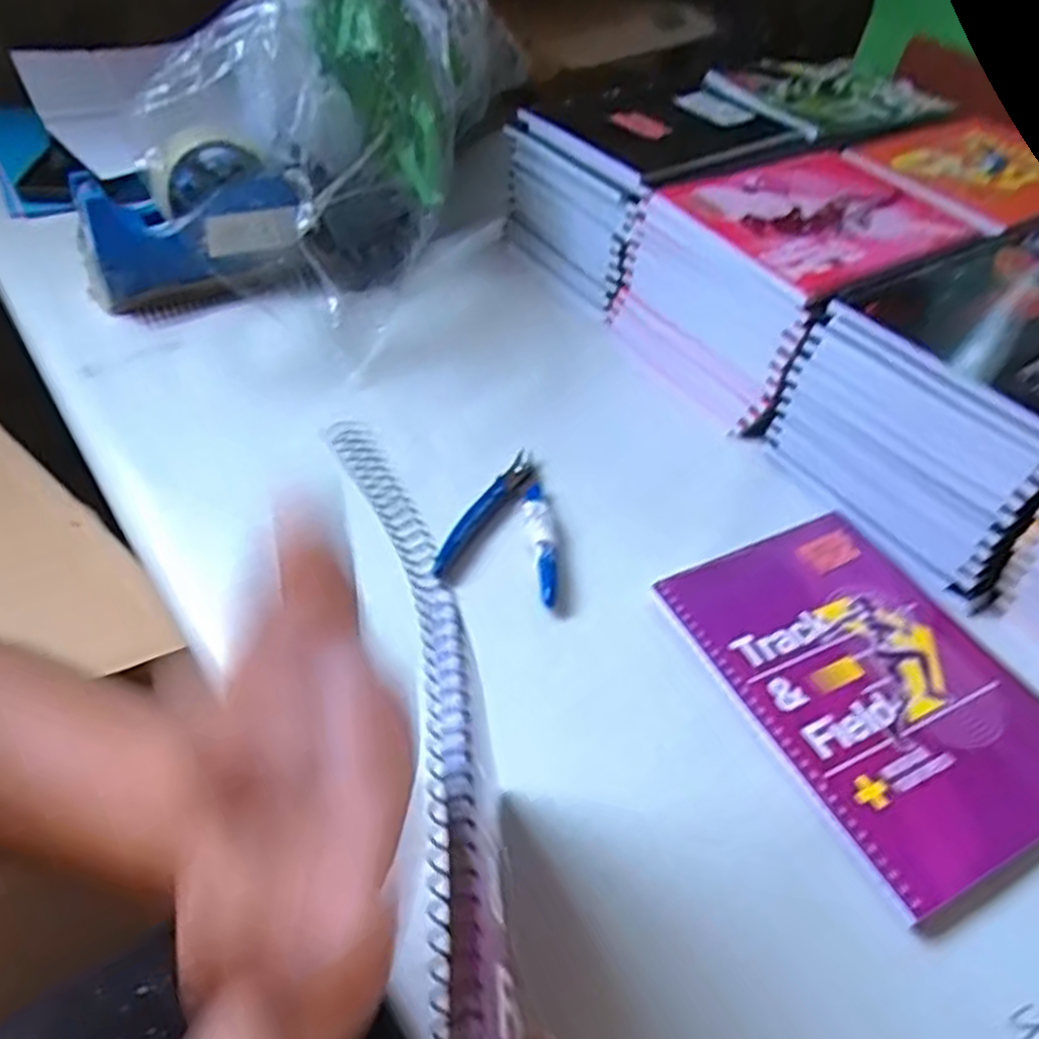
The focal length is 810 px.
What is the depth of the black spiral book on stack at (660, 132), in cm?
67.4
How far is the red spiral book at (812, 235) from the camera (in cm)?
57.3
